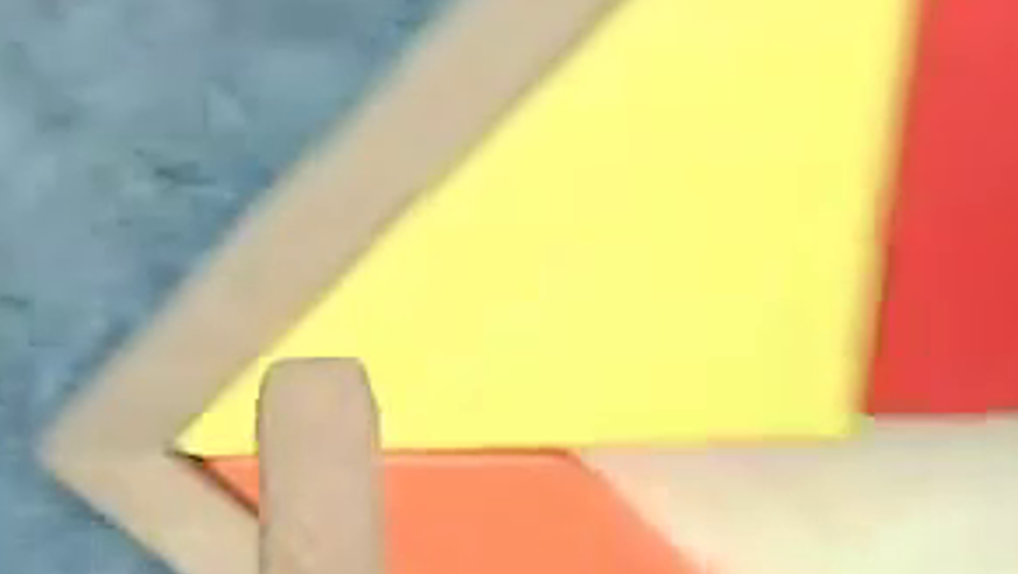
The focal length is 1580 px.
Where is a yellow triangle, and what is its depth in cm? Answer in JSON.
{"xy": [645, 264], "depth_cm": 15.2}
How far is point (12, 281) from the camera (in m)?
0.17
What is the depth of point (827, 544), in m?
0.17
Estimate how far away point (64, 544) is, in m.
0.18
